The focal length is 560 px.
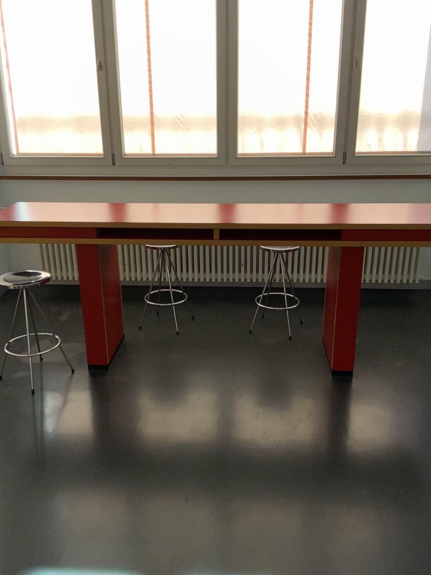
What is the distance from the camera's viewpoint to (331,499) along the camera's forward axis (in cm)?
225

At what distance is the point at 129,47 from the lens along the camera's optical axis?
13.9 ft

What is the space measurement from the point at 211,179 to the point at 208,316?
3.64ft

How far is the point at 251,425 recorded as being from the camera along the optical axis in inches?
108

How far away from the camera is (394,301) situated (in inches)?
169

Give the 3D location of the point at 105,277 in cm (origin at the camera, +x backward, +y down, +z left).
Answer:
(-316, -6, 61)

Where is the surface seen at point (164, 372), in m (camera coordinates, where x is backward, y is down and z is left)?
(-3.26, 0.49, 0.30)

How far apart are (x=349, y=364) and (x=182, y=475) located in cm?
126

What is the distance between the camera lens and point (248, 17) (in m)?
4.10

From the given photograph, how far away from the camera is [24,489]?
230cm

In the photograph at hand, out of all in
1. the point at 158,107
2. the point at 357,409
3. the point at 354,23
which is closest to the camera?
the point at 357,409

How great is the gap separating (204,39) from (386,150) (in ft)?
5.22

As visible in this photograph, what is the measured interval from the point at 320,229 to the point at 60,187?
2.37 metres

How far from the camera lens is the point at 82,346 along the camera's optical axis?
11.5 ft

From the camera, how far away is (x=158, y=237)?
2.97 meters

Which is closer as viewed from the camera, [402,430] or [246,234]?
[402,430]

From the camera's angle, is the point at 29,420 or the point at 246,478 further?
the point at 29,420

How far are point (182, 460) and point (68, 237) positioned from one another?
1.30m

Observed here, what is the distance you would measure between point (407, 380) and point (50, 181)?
3.00 meters

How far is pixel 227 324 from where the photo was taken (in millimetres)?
3890

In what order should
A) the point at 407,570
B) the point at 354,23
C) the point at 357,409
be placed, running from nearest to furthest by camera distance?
1. the point at 407,570
2. the point at 357,409
3. the point at 354,23

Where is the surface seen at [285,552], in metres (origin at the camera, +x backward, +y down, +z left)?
(-2.00, 0.94, -0.25)

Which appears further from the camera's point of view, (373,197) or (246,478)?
(373,197)
